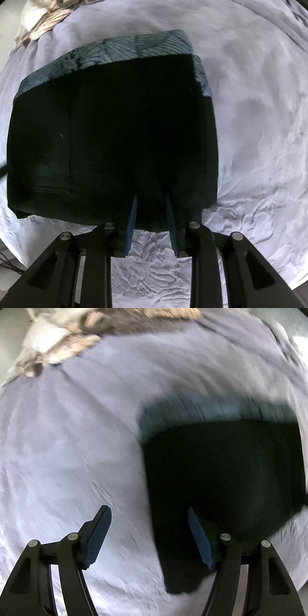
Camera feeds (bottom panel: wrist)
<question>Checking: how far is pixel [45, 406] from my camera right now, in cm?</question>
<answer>~26.1cm</answer>
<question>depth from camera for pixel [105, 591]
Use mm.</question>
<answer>~151mm</answer>
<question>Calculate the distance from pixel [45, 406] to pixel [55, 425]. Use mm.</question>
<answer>~89mm</answer>
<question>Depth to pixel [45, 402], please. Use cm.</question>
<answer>~26.6cm</answer>
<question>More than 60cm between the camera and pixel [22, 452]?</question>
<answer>No</answer>
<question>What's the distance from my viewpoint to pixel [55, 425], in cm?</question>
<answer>~23.9cm</answer>
